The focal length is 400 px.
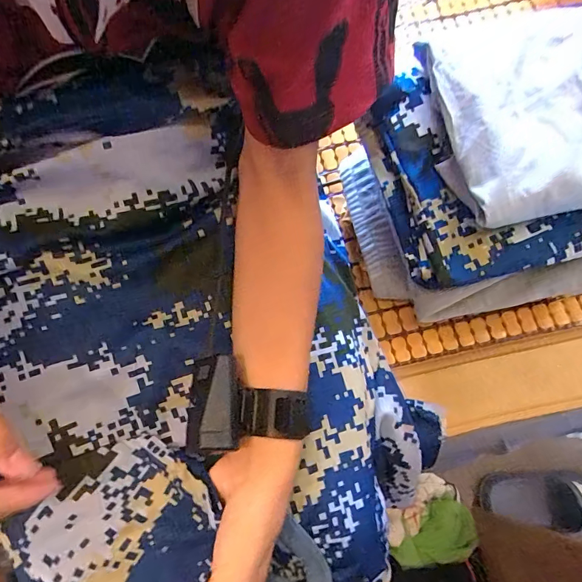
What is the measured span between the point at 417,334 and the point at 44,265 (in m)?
0.38

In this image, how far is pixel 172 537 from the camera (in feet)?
0.99

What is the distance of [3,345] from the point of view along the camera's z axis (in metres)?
0.33

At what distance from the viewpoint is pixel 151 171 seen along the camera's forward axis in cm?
34.6

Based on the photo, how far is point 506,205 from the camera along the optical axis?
13.66 inches

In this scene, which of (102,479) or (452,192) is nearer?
(102,479)

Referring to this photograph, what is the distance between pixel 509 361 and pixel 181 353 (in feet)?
1.17

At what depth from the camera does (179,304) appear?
0.37 metres

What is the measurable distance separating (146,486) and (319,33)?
35.4 cm

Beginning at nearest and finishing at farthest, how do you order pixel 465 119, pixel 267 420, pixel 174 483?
pixel 267 420 < pixel 174 483 < pixel 465 119

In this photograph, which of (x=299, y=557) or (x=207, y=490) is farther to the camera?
(x=299, y=557)

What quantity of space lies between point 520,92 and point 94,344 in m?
0.43

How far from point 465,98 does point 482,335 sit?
0.797ft

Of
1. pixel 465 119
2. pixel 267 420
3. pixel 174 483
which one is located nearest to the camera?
pixel 267 420

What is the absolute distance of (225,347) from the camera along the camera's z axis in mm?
354

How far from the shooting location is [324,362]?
35.2 cm

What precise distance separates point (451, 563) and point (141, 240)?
0.80 meters

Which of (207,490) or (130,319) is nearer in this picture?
(207,490)

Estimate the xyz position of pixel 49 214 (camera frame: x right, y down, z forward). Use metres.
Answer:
(-0.213, -0.065, 0.357)

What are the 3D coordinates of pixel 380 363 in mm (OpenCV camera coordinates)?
(92, 78, 413)

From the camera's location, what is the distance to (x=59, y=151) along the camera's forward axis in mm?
334

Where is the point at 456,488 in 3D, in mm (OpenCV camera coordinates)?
(362, 436, 847)

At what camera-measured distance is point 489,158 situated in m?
0.35
